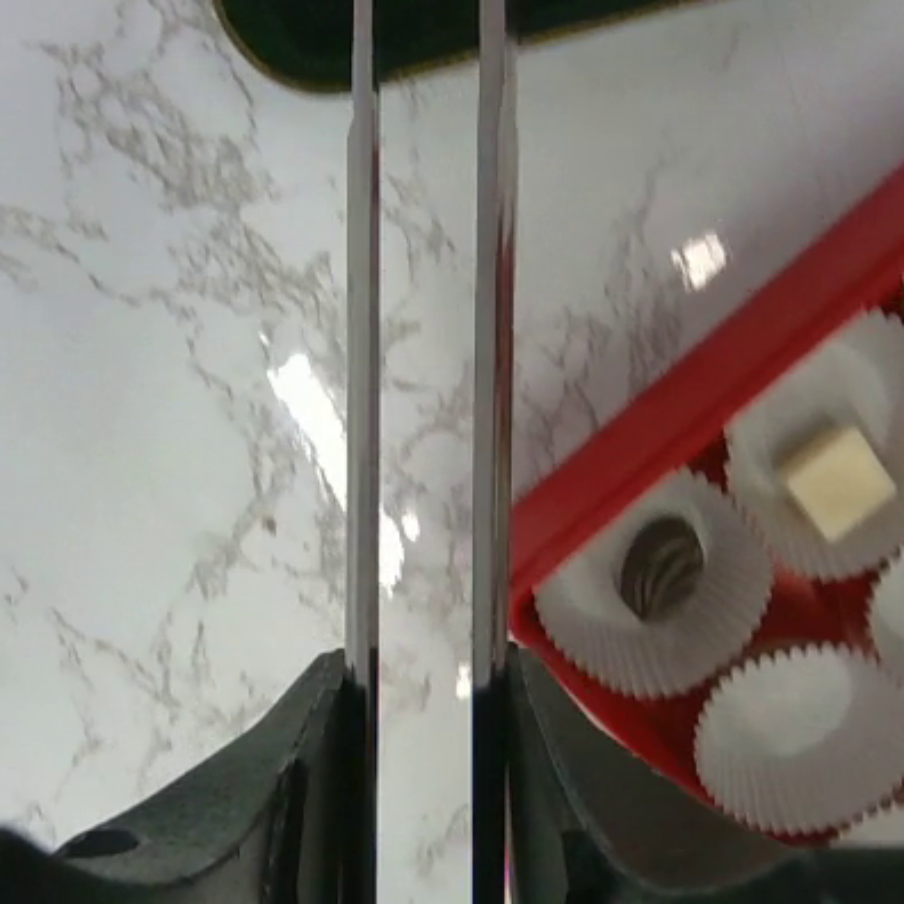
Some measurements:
> If the dark chocolate at [663, 565] and the cream cube at [836, 478] were both pushed leftward across the camera's view, which of the cream cube at [836, 478] or the dark chocolate at [663, 565] would be in the lead?
The dark chocolate
> Working left-to-right across the frame, which of the cream cube at [836, 478] and the dark chocolate at [663, 565] gets handled last, the cream cube at [836, 478] or the dark chocolate at [663, 565]?
The cream cube
